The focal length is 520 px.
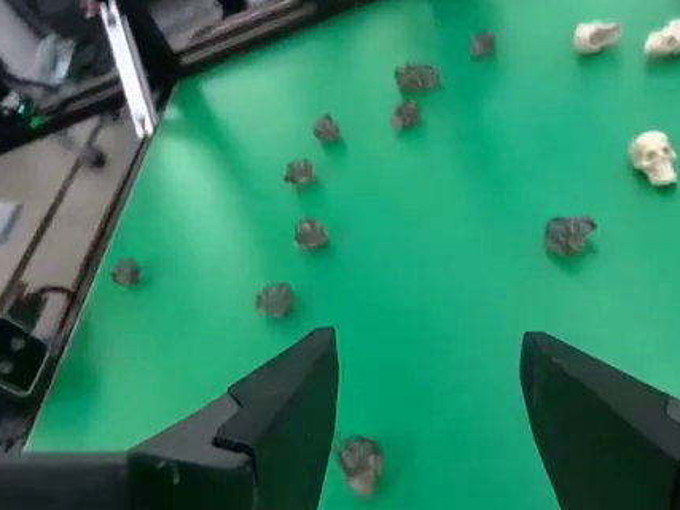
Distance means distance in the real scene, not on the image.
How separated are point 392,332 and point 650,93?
23.1 cm

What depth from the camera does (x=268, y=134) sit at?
48.2cm

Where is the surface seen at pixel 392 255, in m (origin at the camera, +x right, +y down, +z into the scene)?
(0.032, 0.001, 0.306)

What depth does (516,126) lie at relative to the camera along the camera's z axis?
347 millimetres

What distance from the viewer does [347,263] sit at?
0.315 meters

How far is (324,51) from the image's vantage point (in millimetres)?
561

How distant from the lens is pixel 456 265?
0.904ft

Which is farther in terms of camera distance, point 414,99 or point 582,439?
point 414,99

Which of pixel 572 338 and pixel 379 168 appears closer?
pixel 572 338

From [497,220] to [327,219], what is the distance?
0.120 metres

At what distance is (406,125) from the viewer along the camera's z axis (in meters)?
0.397

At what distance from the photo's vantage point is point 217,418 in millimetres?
69

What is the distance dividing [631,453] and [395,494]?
163 mm

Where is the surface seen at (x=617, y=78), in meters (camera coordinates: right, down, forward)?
(0.192, -0.122, 0.341)

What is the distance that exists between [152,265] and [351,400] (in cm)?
22.5

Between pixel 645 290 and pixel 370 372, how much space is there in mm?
133

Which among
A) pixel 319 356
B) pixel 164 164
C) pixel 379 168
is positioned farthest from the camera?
pixel 164 164

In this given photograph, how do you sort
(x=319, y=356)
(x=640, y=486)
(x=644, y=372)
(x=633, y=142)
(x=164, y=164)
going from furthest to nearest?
(x=164, y=164)
(x=633, y=142)
(x=644, y=372)
(x=319, y=356)
(x=640, y=486)

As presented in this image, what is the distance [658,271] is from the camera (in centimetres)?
22.1

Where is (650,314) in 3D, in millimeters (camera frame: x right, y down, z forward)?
(133, 25, 208)

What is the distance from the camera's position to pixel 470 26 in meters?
0.476

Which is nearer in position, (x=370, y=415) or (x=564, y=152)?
(x=370, y=415)

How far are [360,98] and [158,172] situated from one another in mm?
207
